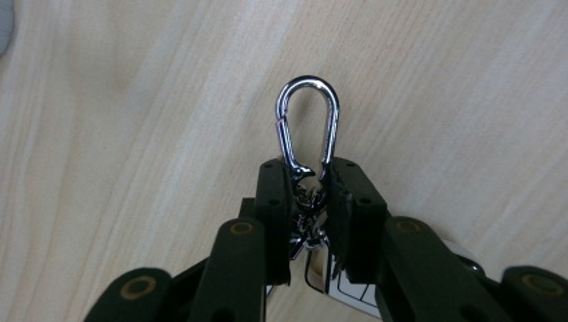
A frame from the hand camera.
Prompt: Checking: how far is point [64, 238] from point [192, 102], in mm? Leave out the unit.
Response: 93

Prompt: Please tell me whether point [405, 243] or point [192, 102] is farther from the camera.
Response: point [192, 102]

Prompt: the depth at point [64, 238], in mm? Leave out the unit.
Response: 139

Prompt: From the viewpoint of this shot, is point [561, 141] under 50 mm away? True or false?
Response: False.

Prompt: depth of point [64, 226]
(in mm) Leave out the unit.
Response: 138

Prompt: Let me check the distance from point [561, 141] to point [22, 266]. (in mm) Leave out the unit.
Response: 246

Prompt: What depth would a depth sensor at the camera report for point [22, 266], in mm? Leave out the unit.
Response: 145

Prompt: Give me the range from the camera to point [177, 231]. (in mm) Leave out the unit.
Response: 133

